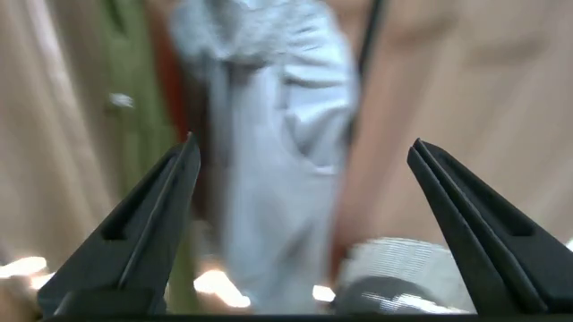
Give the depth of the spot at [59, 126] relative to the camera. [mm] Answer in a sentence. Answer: From the lens, the spot at [59, 126] is about 621 mm away.
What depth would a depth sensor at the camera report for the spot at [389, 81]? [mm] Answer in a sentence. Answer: Seen from the camera, the spot at [389, 81] lies at a depth of 649 mm.
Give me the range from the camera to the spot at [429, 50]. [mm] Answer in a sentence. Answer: Judging by eye, the spot at [429, 50] is 603 mm from the camera.
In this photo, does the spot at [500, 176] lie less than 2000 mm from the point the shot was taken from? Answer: yes
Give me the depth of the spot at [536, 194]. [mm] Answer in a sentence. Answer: Looking through the camera, the spot at [536, 194] is about 749 mm away.
